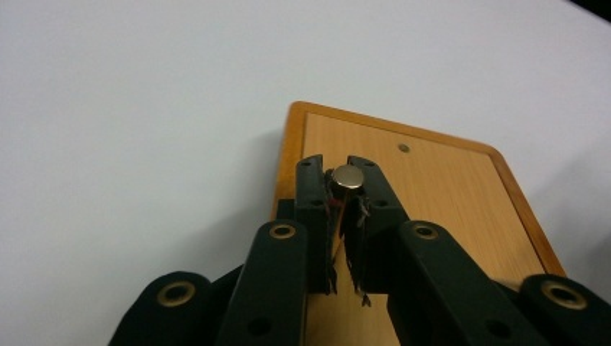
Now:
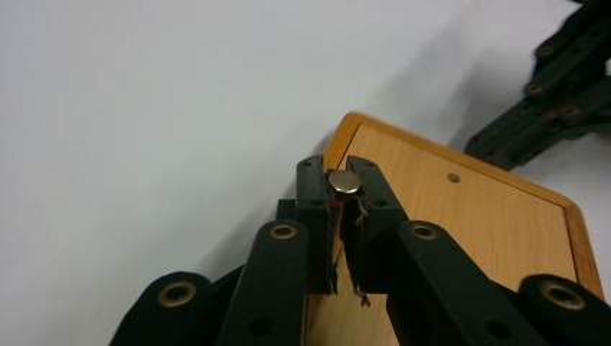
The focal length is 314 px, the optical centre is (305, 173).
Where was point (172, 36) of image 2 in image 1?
[339, 43]
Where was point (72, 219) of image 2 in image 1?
[258, 165]
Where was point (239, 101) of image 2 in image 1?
[389, 109]
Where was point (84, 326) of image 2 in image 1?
hidden
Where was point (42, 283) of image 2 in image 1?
[236, 203]
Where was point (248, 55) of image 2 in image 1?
[399, 73]
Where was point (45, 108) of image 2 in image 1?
[244, 78]
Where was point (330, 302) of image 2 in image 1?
moved
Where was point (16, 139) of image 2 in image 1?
[224, 95]
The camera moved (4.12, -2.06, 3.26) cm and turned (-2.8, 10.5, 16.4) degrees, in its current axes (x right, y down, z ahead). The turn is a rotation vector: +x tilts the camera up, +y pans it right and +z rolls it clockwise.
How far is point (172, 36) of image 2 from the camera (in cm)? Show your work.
Match in image 1: (339, 43)
Lens distortion: small
Corrected for the turn = (339, 43) rotated by (2.8, -10.5, -16.4) degrees = (241, 28)
Disparity in x = 241 - 172 = 69 px
Pixels from centre = 241 - 305 = -64 px
Depth = (focal length × move right - pixels from centre × move ahead) / disparity = (314 × 4.12 - (-64) × 3.26) / 69 = (1293.68 - (-208.64)) / 69 = 1502.32 / 69 = 21.8 cm
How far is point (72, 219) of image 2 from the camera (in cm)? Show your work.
Match in image 1: (258, 165)
Lens distortion: small
Corrected for the turn = (258, 165) rotated by (2.8, -10.5, -16.4) degrees = (195, 172)
Disparity in x = 195 - 72 = 123 px
Pixels from centre = 195 - 305 = -110 px
Depth = (focal length × move right - pixels from centre × move ahead) / disparity = (314 × 4.12 - (-110) × 3.26) / 123 = (1293.68 - (-358.6)) / 123 = 1652.28 / 123 = 13.4 cm
